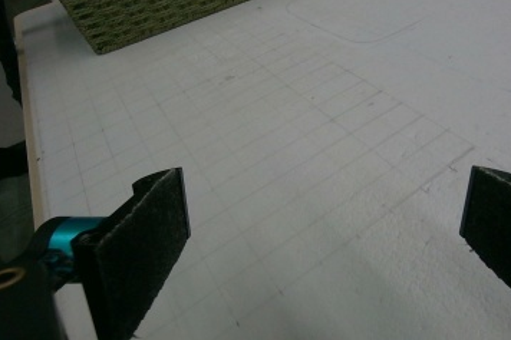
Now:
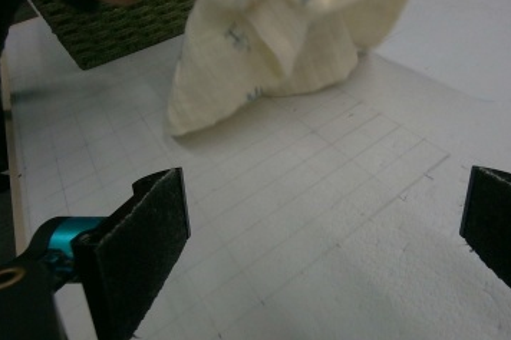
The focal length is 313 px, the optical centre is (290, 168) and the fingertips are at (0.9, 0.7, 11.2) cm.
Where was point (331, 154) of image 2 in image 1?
[351, 143]
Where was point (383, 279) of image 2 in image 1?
[406, 271]
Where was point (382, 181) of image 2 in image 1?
[404, 172]
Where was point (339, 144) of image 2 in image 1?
[359, 133]
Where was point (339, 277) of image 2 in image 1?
[359, 269]
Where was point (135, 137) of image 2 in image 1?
[151, 122]
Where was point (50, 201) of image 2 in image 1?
[68, 185]
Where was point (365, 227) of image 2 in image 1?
[386, 218]
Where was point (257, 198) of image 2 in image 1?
[275, 187]
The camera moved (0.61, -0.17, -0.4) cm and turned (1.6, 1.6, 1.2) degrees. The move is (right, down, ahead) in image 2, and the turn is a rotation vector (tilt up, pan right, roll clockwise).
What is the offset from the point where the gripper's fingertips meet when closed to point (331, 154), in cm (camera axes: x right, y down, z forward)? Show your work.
Match in image 1: (351, 143)
Lens distortion: small
Corrected for the turn = (351, 143) rotated by (-1.6, -1.6, -1.2) degrees = (341, 151)
Shift in x = 341 − 331 = 10 px
Pixels from centre = 341 − 290 = 51 px
Depth = (focal length × move right − pixels from centre × move ahead) ÷ shift = (313 × 0.61 − 51 × (-0.4)) ÷ 10 = (190.93 − (-20.4)) ÷ 10 = 211.33 ÷ 10 = 21.1 cm
Right of the camera = (x − centre x) × depth ÷ focal length = (331 − 290) × 21.1 ÷ 313 = 2.8 cm
Down from the camera = (y − centre y) × depth ÷ focal length = (154 − 168) × 21.1 ÷ 313 = -0.9 cm
Offset = (right, down, depth) − fingertips = (2.8, -0.9, 21.1) − (0.9, 0.7, 11.2) = (1.9, -1.6, 9.9) cm
Between the fingers? no
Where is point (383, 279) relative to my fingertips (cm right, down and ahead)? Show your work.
Match in image 1: (406, 271)
Lens distortion: small
Corrected for the turn = (406, 271) rotated by (-1.6, -1.6, -1.2) degrees = (399, 277)
Shift in x = 399 − 383 = 16 px
Pixels from centre = 399 − 290 = 109 px
Depth = (focal length × move right − pixels from centre × move ahead) ÷ shift = (313 × 0.61 − 109 × (-0.4)) ÷ 16 = (190.93 − (-43.6)) ÷ 16 = 234.53 ÷ 16 = 14.7 cm
Right of the camera = (x − centre x) × depth ÷ focal length = (383 − 290) × 14.7 ÷ 313 = 4.4 cm
Down from the camera = (y − centre y) × depth ÷ focal length = (279 − 168) × 14.7 ÷ 313 = 5.2 cm
Offset = (right, down, depth) − fingertips = (4.4, 5.2, 14.7) − (0.9, 0.7, 11.2) = (3.5, 4.5, 3.5) cm
Between the fingers? no
